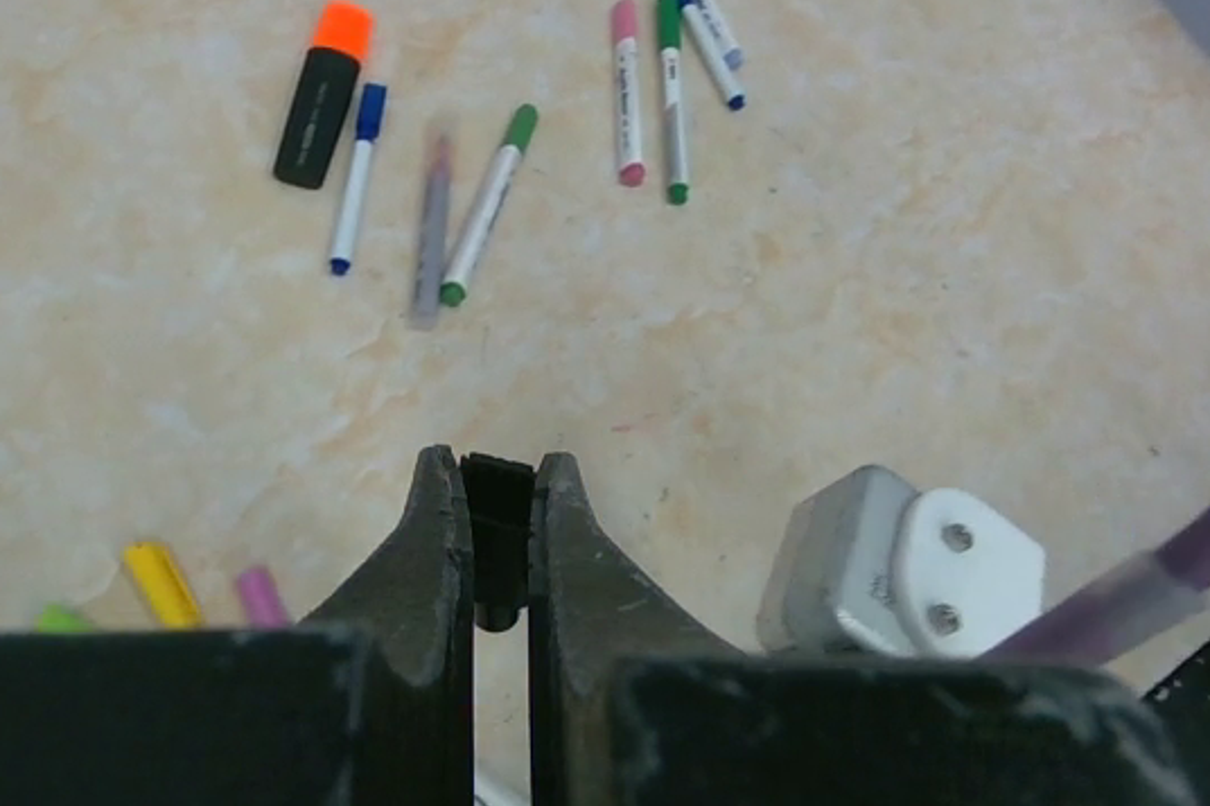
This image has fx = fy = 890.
Query: What's the actual width across the highlighter at (337, 55) (centimetres)? Use a full sentence.
Result: The real width of the highlighter at (337, 55) is roughly 2.7 cm.
Query: Which one is farther, camera-wise: the pink cap at (621, 16) or the highlighter at (337, 55)? Use a full sentence.
Result: Of the pair the pink cap at (621, 16) and the highlighter at (337, 55), the one farther out is the pink cap.
Query: distance camera the green cap at (667, 12)
(in centimetres) Use a full sentence.
Result: Along the camera's viewing axis, the green cap at (667, 12) is 50.8 cm out.
